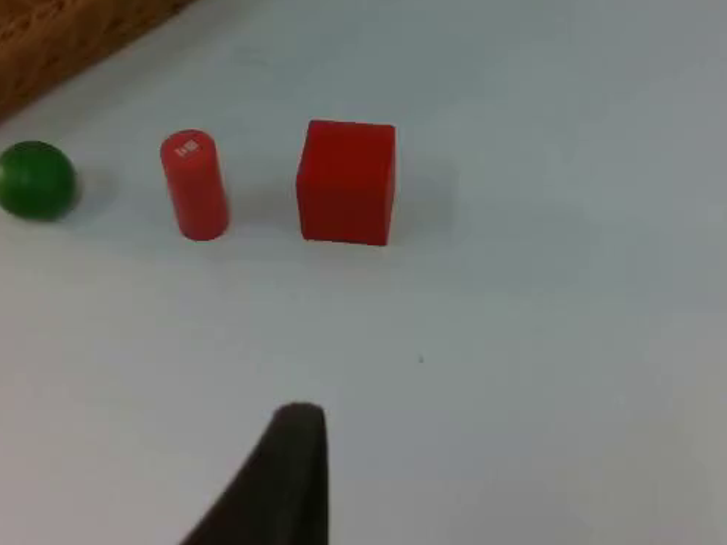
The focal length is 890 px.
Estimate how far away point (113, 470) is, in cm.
41.2
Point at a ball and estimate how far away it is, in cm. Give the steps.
Pixel: (34, 181)
Endpoints: (35, 141), (35, 221)
Size in pixels = 221 - 141 = 80 px
Actual size ~ 4.4 cm
Distance = focal length * actual size / size in pixels = 890 * 4.4 / 80 = 49.0 cm
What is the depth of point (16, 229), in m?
0.507
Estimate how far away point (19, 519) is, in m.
0.399
